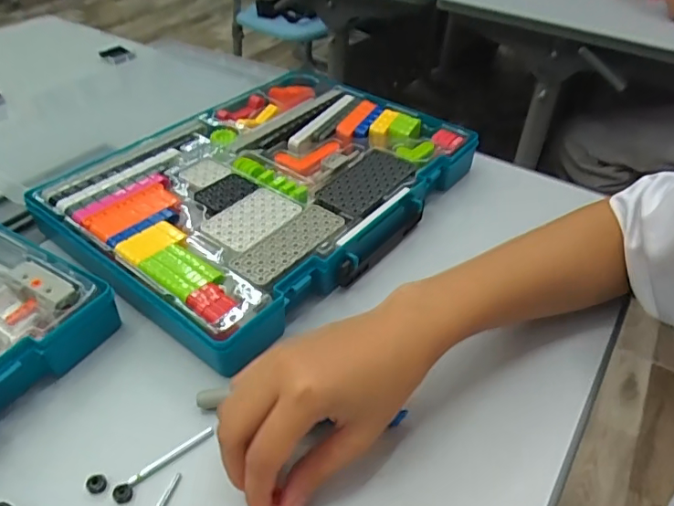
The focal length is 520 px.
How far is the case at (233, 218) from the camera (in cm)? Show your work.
Endpoints: (26, 207), (477, 136)
Physical size ≈ 44.4 cm
Apparent size = √((477 − 26)² + (207 − 136)²) = 457 px
Depth = focal length × physical size ÷ apparent size = 520 × 44.4 ÷ 457 = 50.5 cm
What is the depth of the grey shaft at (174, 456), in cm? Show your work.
Endpoints: (127, 484), (214, 428)
Physical size ≈ 6.4 cm
Apparent size = √((214 − 127)² + (484 − 428)²) = 103 px
Depth = focal length × physical size ÷ apparent size = 520 × 6.4 ÷ 103 = 32.3 cm
